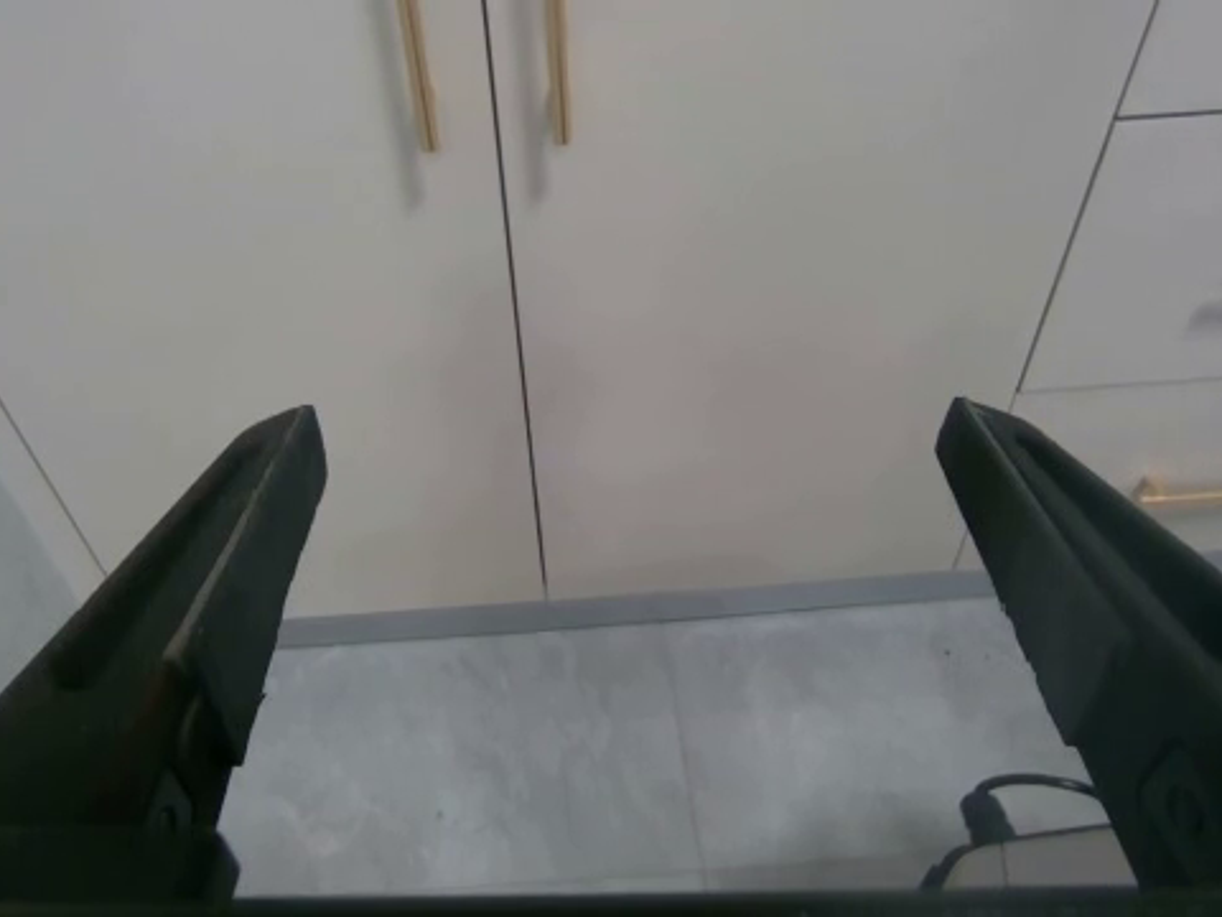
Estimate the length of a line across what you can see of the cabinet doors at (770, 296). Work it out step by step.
Physical span ~ 40.5 cm
Endpoints: (523, 296), (1042, 296)
Apparent span = 1042 - 523 = 519 px
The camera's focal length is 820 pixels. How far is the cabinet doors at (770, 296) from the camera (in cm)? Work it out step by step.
Depth = focal length * physical span / apparent span = 820 * 40.5 / 519 = 64.0 cm
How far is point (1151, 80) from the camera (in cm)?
53.5
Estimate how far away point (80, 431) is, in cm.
63.5
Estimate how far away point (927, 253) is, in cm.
60.4
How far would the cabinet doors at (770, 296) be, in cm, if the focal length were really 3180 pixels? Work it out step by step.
Depth = focal length * physical span / apparent span = 3180 * 40.5 / 519 = 248.2 cm
